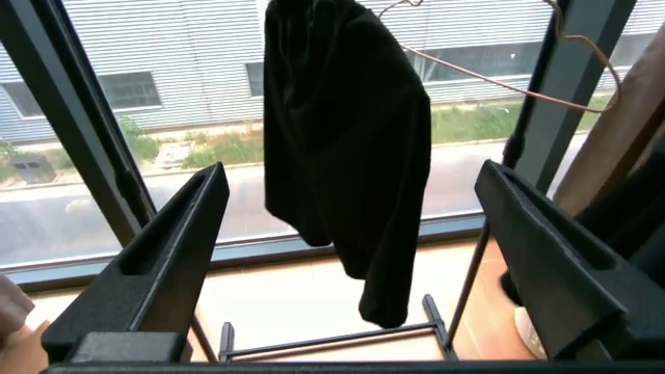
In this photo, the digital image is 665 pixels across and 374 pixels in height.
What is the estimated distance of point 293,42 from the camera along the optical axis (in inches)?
15.57

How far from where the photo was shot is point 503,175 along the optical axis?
209 mm

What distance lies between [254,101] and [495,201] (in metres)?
0.89

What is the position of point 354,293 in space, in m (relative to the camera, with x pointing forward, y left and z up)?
(1.334, -0.100, -0.418)

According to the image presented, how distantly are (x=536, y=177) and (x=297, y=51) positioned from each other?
3.714 ft

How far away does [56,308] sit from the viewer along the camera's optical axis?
1248 mm

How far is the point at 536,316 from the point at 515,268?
3.3 centimetres

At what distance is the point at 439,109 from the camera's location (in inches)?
44.05

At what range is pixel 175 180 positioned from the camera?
3.750ft

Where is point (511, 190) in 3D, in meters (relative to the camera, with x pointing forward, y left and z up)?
(0.197, -0.106, -0.002)

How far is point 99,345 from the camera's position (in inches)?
3.94

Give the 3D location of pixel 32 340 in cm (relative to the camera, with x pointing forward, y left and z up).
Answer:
(116.5, 101.9, -52.8)

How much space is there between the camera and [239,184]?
3.910 ft

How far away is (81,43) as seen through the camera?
2.755 feet

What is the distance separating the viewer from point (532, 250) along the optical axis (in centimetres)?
17.0
